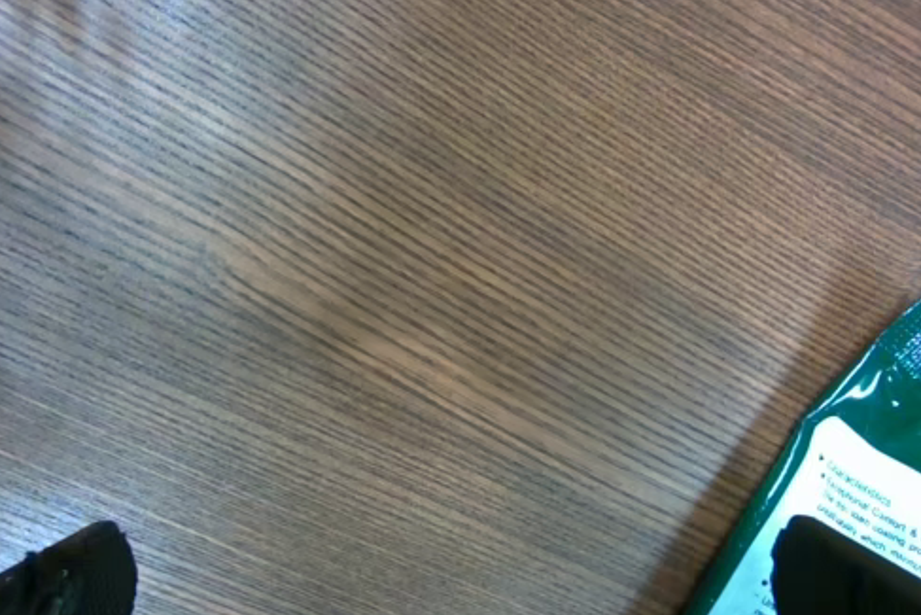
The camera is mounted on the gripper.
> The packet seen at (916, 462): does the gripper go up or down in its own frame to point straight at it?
down
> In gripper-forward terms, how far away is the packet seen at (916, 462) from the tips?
6.6 cm
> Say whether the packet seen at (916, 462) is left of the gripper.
no
